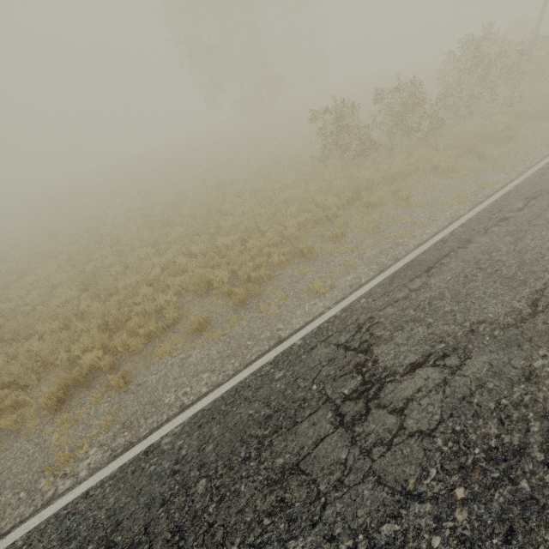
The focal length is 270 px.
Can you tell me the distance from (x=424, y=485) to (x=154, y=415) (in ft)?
14.3

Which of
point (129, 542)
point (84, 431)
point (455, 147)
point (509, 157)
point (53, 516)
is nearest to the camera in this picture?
point (129, 542)

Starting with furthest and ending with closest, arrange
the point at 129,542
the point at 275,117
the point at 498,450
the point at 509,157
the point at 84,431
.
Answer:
the point at 275,117
the point at 509,157
the point at 84,431
the point at 129,542
the point at 498,450

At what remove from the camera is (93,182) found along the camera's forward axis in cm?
2816

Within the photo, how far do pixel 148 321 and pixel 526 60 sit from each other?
18392mm

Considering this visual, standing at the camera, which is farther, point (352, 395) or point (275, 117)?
point (275, 117)

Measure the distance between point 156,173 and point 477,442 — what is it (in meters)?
26.2

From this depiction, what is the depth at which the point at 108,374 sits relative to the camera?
6.25 metres

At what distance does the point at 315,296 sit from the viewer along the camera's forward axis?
6.45m

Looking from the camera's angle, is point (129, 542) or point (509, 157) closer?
point (129, 542)

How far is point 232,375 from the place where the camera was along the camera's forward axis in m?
5.19

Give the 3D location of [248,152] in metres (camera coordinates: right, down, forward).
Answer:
(-2.00, -9.37, 21.03)

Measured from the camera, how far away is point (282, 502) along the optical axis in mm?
3322

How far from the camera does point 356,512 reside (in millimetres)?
3062

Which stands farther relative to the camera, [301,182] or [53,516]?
[301,182]

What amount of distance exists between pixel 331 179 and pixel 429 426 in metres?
10.1

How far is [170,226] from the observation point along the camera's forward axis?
13.4 meters

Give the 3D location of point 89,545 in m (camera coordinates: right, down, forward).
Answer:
(-2.38, 3.50, 3.54)

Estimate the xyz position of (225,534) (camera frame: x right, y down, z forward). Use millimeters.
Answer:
(-580, 3064, 3230)

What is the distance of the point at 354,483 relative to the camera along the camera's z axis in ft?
10.7

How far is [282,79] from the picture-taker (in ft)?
93.2

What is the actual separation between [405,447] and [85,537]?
435 centimetres
